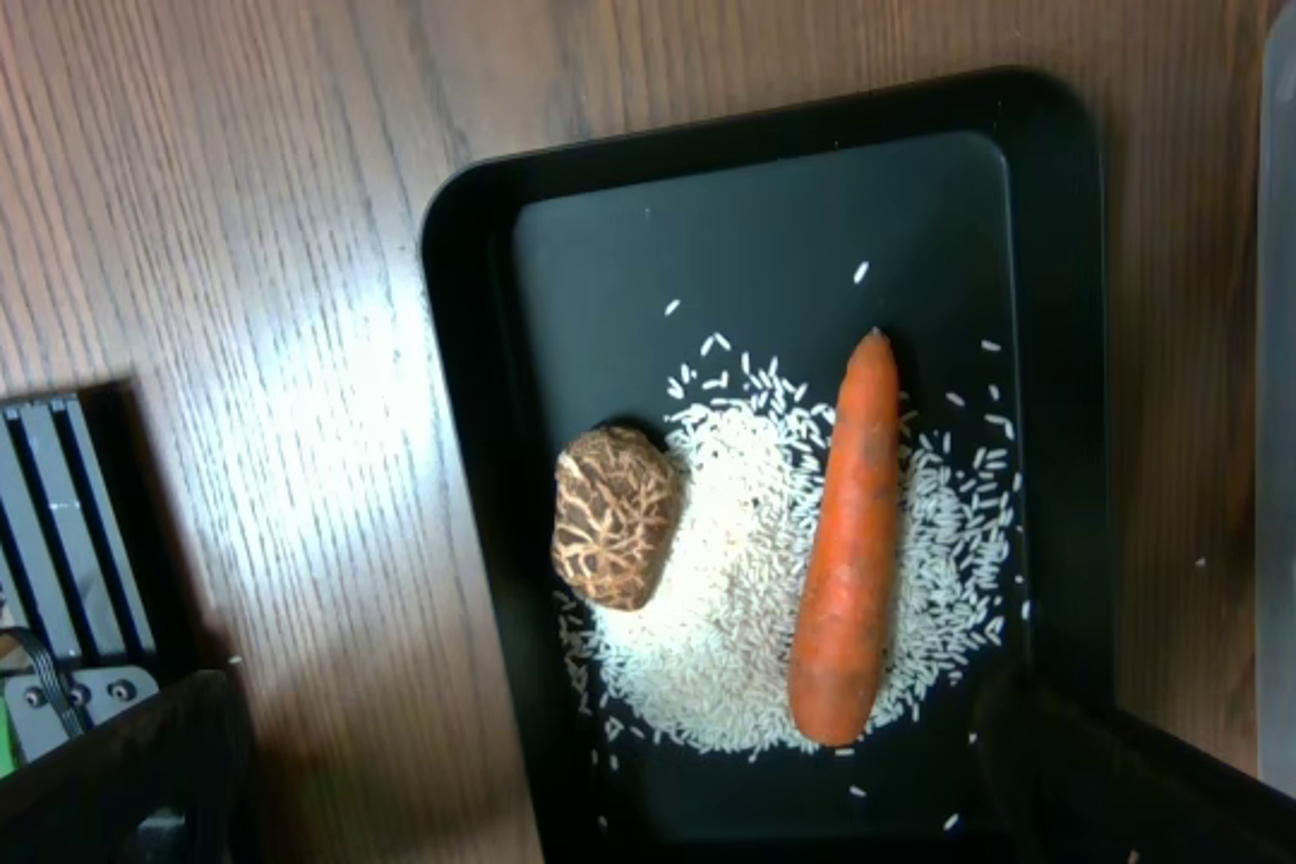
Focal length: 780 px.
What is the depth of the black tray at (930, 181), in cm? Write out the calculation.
Real span ≈ 18.8 cm
Edge pixels: (485, 555), (1104, 445)
Span in the image = √((1104 − 485)² + (555 − 445)²) = 629 px
Depth = focal length × real span / span in the image = 780 × 18.8 / 629 = 23.3 cm
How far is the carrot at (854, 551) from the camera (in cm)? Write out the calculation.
Real span ≈ 13.2 cm
Edge pixels: (823, 742), (889, 344)
Span in the image = √((889 − 823)² + (742 − 344)²) = 403 px
Depth = focal length × real span / span in the image = 780 × 13.2 / 403 = 25.5 cm
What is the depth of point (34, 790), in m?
0.063
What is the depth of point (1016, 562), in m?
0.262
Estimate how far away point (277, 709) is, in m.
0.326
